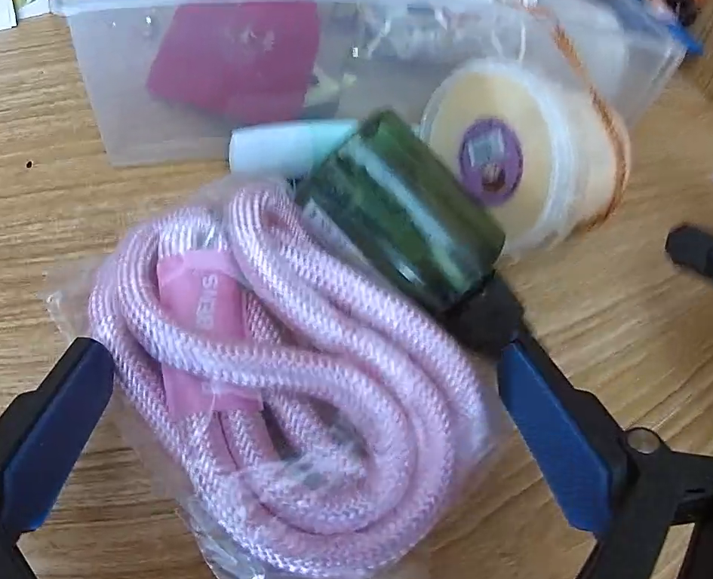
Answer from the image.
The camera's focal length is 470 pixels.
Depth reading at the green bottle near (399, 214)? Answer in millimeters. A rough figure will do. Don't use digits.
one hundred eighteen millimetres
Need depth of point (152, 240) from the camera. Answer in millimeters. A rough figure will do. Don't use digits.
one hundred eighteen millimetres
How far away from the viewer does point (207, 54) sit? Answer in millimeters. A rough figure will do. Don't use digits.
one hundred nineteen millimetres
